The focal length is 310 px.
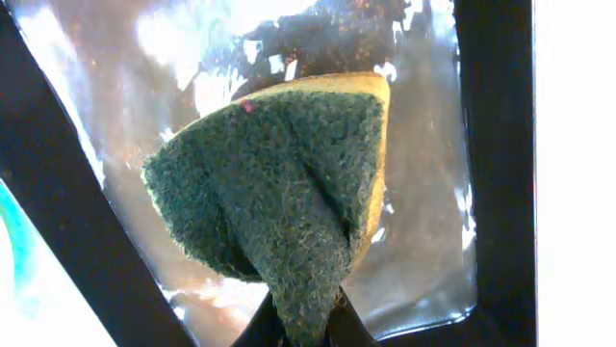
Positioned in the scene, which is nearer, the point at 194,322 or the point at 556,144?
the point at 556,144

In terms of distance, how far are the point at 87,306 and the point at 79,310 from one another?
0.066 m

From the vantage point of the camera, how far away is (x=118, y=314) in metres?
0.146

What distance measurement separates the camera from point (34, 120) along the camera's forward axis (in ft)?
0.413

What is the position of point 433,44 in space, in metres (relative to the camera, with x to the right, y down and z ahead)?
(0.056, -0.056, 0.136)

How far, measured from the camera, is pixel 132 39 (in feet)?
0.430

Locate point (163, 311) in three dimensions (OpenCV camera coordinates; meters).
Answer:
(-0.080, 0.078, 0.174)

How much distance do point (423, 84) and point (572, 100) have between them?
0.247ft

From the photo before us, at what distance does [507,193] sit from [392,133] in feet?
0.184

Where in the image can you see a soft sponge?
[288, 173]

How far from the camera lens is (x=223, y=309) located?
184 mm

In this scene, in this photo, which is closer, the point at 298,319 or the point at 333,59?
the point at 298,319

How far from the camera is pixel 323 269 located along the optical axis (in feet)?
0.226

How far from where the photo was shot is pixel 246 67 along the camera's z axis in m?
0.137

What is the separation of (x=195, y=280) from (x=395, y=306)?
11.8 centimetres

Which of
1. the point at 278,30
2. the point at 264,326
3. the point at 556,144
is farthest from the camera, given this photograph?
the point at 556,144

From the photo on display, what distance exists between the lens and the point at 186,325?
0.186 meters

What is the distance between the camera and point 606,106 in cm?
15.1
